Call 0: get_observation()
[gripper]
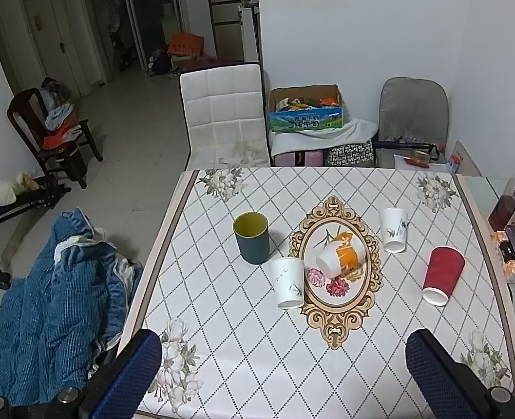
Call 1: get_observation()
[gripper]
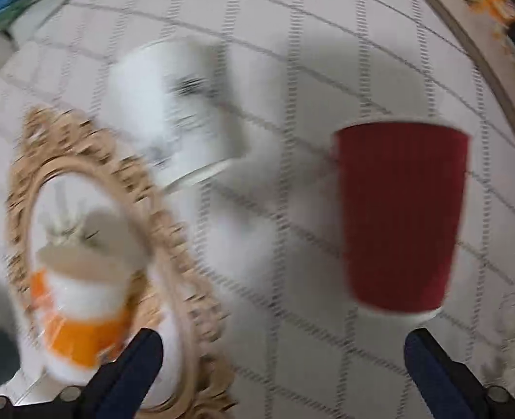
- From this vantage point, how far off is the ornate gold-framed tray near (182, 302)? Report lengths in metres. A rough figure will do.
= 0.2
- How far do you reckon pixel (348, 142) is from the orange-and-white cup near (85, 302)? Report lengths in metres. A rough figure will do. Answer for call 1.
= 0.2
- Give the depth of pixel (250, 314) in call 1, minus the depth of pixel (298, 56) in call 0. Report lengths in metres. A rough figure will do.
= -1.1
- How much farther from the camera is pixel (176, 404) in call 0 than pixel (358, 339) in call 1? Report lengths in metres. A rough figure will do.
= 0.3
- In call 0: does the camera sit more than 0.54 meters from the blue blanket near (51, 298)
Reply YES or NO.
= YES.
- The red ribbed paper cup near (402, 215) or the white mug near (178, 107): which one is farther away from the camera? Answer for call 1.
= white mug
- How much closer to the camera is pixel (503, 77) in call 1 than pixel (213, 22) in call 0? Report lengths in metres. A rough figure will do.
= 3.3
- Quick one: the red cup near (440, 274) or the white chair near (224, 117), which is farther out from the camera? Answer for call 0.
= white chair
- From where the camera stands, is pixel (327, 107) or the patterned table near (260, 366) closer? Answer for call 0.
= patterned table near (260, 366)
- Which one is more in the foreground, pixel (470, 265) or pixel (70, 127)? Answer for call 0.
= pixel (470, 265)
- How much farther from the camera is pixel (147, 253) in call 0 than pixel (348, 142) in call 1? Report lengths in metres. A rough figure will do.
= 1.5
